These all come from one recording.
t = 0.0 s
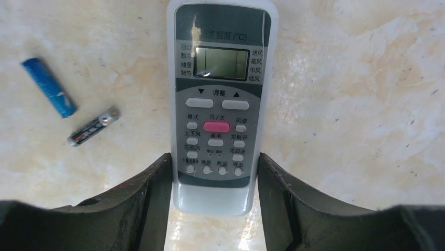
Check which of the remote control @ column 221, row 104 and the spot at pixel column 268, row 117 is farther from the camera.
The spot at pixel column 268, row 117 is further away.
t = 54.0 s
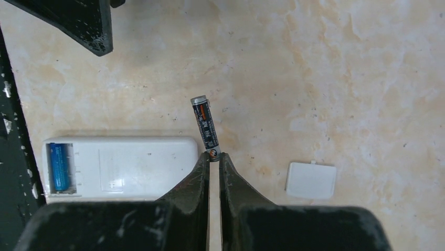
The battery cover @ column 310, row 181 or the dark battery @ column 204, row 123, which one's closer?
The dark battery, by the look of it.
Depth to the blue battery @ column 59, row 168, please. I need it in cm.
Depth: 19.5 cm.
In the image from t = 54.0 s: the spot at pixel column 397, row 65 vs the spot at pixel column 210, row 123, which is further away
The spot at pixel column 397, row 65 lies farther out.
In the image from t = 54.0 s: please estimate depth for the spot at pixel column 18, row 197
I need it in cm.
Roughly 20.6 cm.
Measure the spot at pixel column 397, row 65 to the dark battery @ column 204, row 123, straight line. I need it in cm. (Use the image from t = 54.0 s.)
I get 21.0 cm.
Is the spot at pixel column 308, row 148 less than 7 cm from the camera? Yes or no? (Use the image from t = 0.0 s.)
No.
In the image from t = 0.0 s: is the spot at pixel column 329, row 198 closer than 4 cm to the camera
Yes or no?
No.
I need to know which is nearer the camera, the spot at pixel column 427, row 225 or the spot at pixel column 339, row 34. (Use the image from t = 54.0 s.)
The spot at pixel column 339, row 34 is closer.
